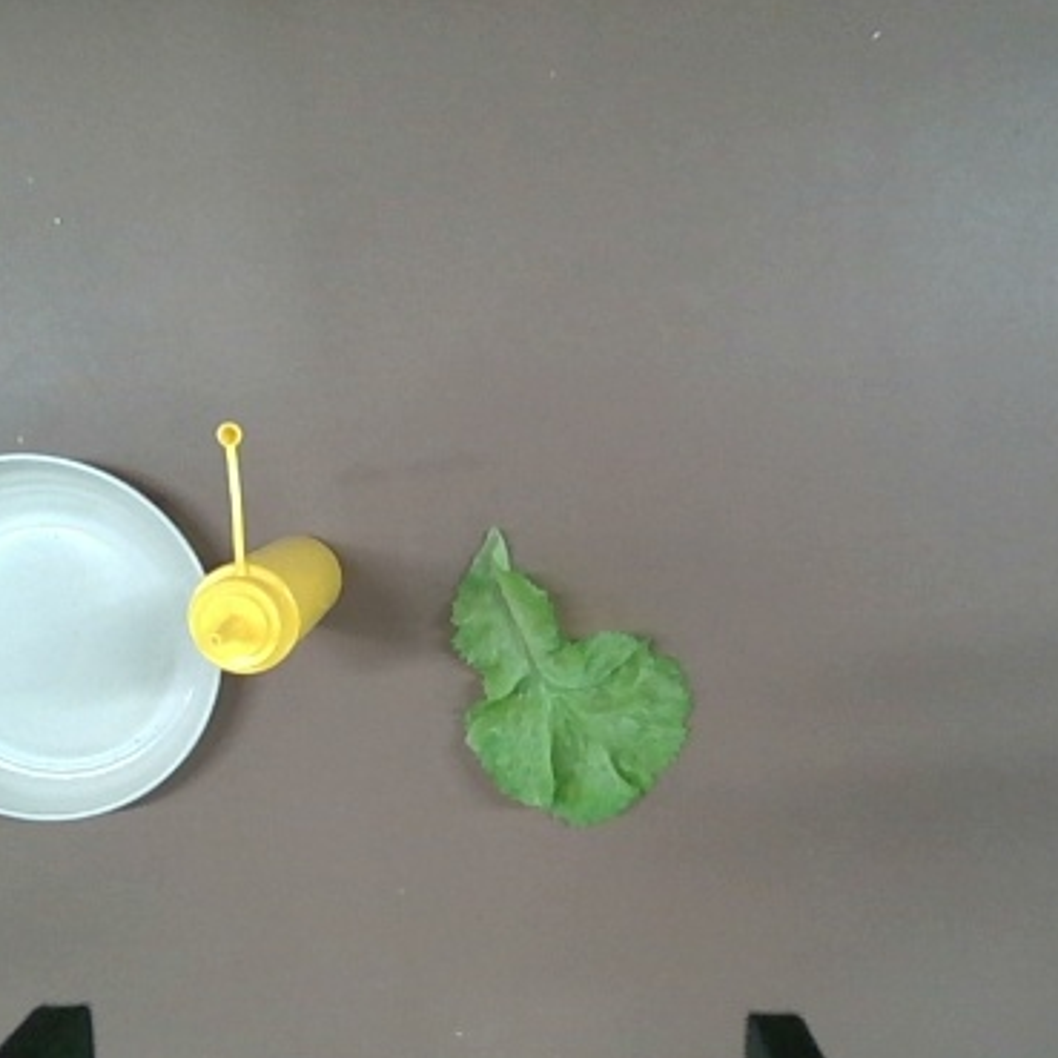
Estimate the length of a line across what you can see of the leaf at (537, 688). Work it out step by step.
Physical size ~ 14.1 cm
Edge pixels: (453, 626), (656, 775)
Size in pixels = sqrt((656 - 453)**2 + (775 - 626)**2) = 252 px
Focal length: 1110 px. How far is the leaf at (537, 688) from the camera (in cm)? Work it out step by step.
Depth = focal length * physical size / size in pixels = 1110 * 14.1 / 252 = 62.1 cm
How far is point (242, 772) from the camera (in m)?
0.625
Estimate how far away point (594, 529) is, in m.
0.601
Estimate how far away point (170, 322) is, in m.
0.579
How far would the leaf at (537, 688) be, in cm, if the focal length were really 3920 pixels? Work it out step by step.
Depth = focal length * physical size / size in pixels = 3920 * 14.1 / 252 = 219.3 cm
